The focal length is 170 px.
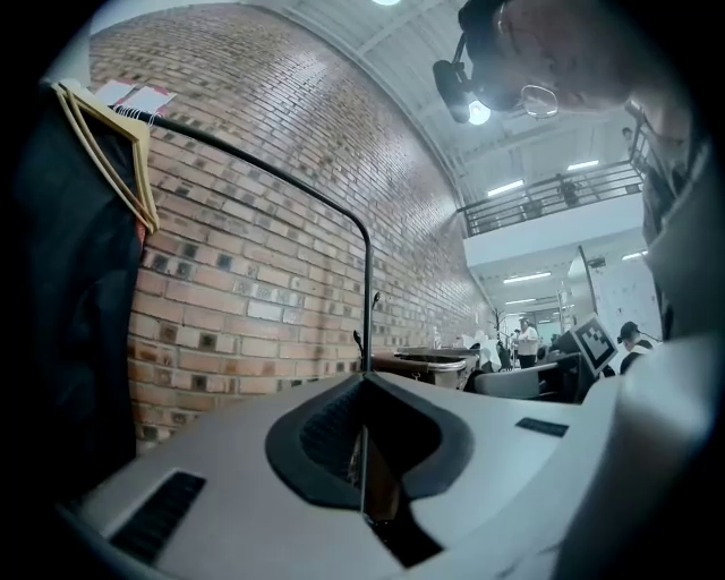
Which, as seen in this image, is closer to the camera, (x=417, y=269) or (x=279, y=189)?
(x=279, y=189)

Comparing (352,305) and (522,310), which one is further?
(522,310)

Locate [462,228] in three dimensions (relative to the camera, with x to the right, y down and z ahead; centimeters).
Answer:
(247.6, -152.7, 382.3)

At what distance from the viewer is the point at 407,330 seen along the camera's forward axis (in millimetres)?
1132

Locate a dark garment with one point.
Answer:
(68, 296)

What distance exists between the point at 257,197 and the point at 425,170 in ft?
9.00

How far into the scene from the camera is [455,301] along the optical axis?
2193 millimetres

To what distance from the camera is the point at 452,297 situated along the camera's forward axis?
2.08 m

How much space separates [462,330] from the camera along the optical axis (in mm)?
2333

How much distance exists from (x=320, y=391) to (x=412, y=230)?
1559 millimetres

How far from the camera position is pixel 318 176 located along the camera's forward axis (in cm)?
75.8

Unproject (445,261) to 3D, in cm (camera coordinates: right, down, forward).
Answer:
(106.4, -36.4, 209.1)

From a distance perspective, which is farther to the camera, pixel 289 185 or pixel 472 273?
pixel 472 273

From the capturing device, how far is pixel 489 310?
4984mm

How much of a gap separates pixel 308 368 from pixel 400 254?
0.96 meters

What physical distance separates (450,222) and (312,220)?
293.9 cm

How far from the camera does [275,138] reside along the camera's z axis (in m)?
0.59

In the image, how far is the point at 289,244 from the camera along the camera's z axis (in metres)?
0.61

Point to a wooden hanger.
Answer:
[114,141]
